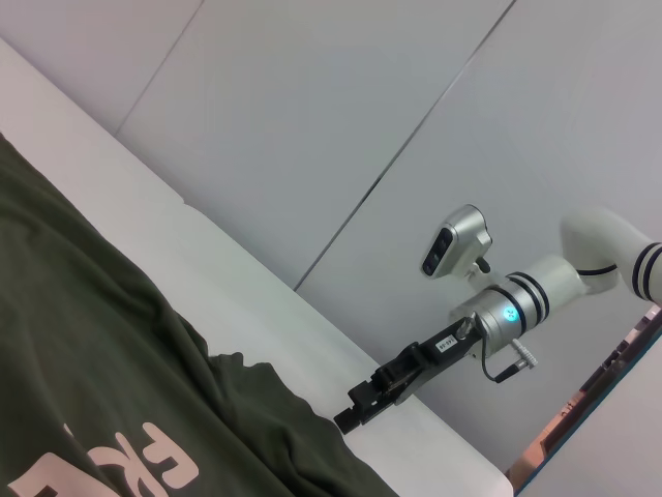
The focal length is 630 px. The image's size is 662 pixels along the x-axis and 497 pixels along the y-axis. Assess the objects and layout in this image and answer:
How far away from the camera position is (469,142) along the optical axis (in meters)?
0.837

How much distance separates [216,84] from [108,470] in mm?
706

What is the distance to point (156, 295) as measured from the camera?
0.496 metres

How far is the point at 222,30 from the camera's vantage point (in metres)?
0.925

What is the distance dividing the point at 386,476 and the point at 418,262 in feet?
1.181

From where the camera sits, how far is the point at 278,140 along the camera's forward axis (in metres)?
0.907

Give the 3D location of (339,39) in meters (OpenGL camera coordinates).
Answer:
(0.022, 0.295, -0.879)

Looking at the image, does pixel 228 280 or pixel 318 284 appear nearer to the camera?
pixel 228 280

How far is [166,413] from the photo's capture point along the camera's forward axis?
0.405 m

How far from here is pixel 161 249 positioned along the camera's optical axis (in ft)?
2.225

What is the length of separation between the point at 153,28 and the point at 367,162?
388mm

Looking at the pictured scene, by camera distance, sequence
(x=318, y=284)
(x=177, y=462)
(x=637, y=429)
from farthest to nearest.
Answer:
(x=637, y=429), (x=318, y=284), (x=177, y=462)

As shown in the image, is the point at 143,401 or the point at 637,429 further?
the point at 637,429

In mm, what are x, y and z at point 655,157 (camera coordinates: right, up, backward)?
(405, 116, -779)

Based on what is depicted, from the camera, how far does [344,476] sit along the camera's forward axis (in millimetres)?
458

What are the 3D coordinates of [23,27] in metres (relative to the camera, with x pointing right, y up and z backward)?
(-0.479, 0.359, -1.015)

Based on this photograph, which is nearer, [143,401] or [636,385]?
[143,401]

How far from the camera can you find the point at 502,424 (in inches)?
32.79

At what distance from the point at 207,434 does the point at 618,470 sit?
2.274 meters

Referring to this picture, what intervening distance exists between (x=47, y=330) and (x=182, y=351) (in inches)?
4.02

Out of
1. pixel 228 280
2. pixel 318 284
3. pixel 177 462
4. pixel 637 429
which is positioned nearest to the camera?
pixel 177 462

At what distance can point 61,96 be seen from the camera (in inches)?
37.76

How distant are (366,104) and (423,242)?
8.16 inches
